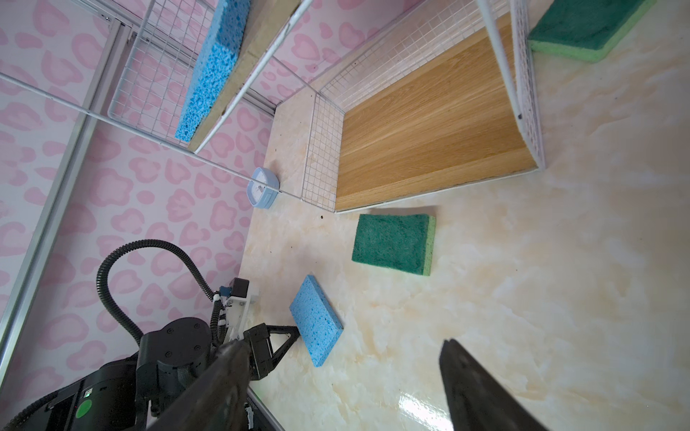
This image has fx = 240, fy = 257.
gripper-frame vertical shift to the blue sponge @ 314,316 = Down: 23.3 cm
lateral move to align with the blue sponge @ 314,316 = Left: 4.9 cm
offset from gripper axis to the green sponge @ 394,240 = Right: 6.6 cm / down: 8.1 cm
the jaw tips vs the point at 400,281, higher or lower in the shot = Lower
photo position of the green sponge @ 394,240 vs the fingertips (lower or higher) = Higher
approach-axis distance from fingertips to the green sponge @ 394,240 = 21.1 cm
